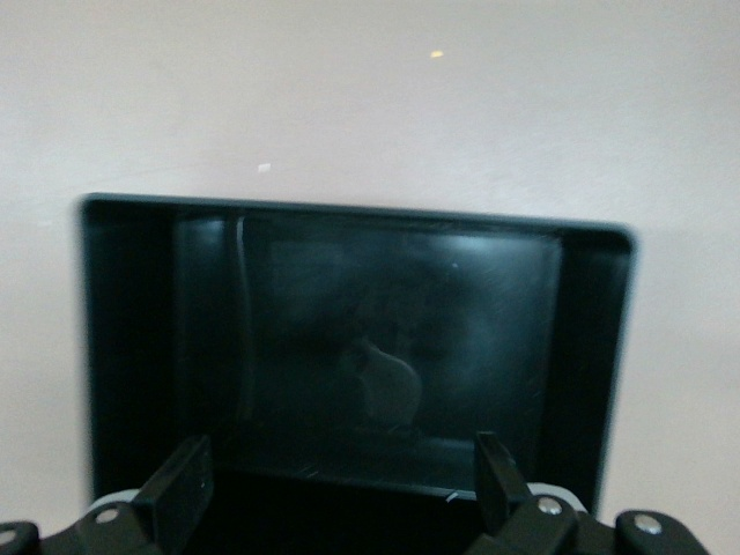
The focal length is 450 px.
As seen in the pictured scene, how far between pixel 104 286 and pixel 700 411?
1.465ft

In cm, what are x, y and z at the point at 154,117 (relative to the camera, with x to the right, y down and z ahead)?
(-17.5, -13.0, 35.6)

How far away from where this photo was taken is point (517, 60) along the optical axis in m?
0.325

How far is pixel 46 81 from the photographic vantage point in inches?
14.21

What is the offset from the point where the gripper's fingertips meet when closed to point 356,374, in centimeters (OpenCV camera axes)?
(-0.2, 1.7, 20.0)

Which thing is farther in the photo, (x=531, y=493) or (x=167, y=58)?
(x=167, y=58)

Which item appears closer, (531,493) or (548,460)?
(531,493)

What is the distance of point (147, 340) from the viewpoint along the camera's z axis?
0.338 metres

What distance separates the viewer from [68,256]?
1.248ft

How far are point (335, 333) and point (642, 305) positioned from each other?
237 mm

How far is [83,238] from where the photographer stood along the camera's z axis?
0.907 ft

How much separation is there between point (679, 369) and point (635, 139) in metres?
0.179

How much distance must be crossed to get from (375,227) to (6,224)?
319 mm

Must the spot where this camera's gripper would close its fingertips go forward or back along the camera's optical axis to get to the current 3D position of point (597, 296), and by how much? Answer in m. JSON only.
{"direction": "forward", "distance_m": 0.126}

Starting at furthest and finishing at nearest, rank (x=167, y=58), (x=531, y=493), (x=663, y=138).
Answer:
(x=167, y=58) → (x=663, y=138) → (x=531, y=493)

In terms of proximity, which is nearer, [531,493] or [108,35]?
[531,493]

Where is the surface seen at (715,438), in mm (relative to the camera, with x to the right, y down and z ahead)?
(268, 125, 347)

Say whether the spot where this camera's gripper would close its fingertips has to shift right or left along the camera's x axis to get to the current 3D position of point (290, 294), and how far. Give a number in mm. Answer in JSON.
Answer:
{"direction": "left", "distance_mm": 55}

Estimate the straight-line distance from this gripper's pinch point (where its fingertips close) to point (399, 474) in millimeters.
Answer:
233

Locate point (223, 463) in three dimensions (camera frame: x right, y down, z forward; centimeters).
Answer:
(-12.8, 15.7, 38.0)

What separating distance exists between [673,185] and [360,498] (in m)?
0.340

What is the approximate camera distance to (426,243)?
345 mm

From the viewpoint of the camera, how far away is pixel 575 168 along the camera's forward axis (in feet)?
1.081

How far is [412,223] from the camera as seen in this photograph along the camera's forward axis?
340 mm

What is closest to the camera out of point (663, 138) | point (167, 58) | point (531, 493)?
point (531, 493)

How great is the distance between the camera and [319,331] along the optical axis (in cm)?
36.2

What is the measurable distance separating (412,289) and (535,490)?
23.6cm
